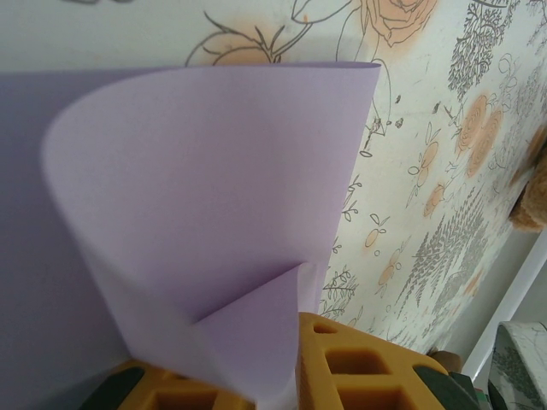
* **far object the spot at pixel (x=55, y=125) vs the spot at pixel (x=441, y=285):** The spot at pixel (x=441, y=285)
* **the spot at pixel (x=123, y=18) camera distance:** 4 cm
* **Euclidean the spot at pixel (x=441, y=285)–the spot at pixel (x=123, y=18):** 31 cm
